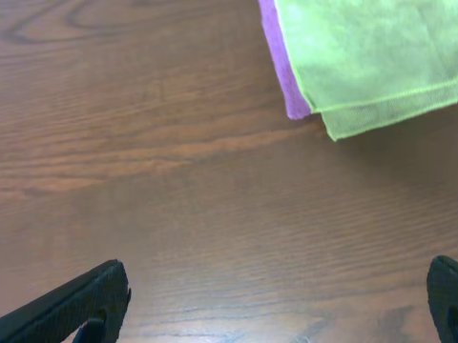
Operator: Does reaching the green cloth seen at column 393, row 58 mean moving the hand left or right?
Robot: Right
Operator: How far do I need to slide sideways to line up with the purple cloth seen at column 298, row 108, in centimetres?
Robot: Right 2.7 cm
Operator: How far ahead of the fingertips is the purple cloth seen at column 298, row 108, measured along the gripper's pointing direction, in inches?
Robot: About 10.0 in
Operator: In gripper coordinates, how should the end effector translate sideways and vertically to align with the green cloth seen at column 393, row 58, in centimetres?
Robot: Right 12.1 cm / up 4.5 cm
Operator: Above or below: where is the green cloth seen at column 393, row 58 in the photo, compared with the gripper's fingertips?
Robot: Above
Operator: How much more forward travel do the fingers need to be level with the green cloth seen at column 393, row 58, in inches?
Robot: About 10.1 in
